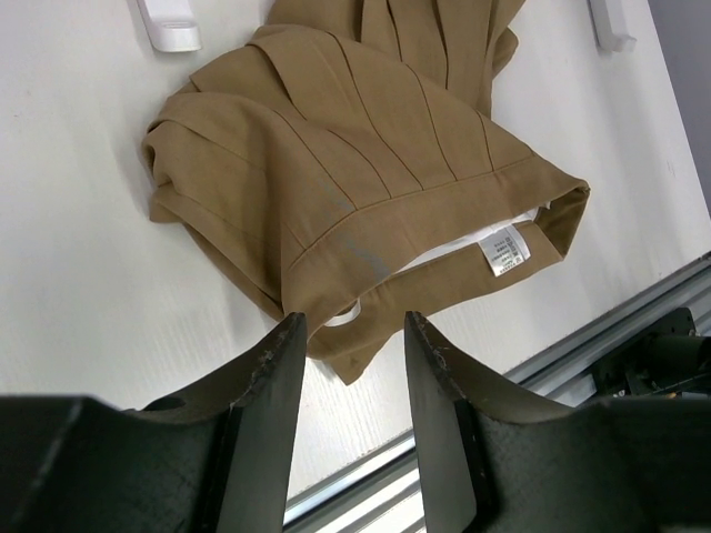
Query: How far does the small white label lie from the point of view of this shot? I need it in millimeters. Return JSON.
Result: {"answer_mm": 332}
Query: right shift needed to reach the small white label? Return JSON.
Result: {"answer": true}
